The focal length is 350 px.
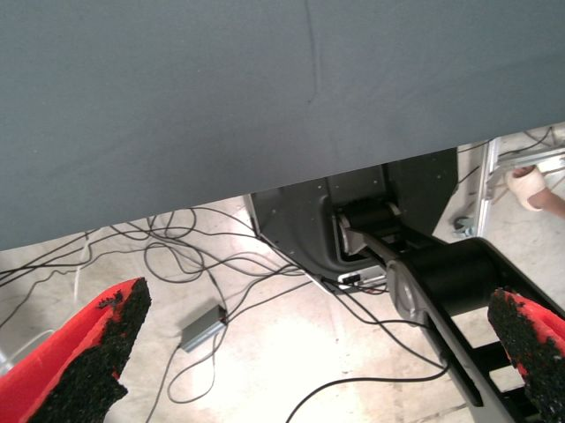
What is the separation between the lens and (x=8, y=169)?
25.6 centimetres

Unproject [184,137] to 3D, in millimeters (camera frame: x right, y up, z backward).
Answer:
(-81, 62, -271)

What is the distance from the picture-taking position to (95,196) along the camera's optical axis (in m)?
0.28

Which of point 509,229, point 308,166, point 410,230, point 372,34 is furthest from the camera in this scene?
point 509,229

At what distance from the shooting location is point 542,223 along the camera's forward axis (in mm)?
1568

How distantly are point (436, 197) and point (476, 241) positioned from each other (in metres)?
0.43

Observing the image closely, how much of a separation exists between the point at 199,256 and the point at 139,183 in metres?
1.04

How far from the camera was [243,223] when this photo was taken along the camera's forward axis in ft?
4.12

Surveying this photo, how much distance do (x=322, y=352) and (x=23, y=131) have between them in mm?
1600

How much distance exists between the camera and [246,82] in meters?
0.26

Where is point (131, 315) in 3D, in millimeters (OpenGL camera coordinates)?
(-39, -25, -86)

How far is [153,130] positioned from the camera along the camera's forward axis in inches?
10.40

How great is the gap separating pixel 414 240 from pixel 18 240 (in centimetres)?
76.7

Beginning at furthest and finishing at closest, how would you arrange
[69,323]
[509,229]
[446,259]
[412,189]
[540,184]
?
1. [509,229]
2. [540,184]
3. [412,189]
4. [446,259]
5. [69,323]

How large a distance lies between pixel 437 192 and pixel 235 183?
0.86 metres

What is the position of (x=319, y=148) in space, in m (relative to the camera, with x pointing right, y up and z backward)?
(0.026, 0.058, -0.296)

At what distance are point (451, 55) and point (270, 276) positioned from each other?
117.9cm

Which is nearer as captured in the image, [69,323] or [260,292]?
[69,323]

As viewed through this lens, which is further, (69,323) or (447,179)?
(447,179)

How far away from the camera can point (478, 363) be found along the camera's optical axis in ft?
1.44

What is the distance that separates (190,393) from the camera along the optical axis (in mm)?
1596

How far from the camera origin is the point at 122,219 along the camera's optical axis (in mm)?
292

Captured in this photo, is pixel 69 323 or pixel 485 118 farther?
pixel 485 118
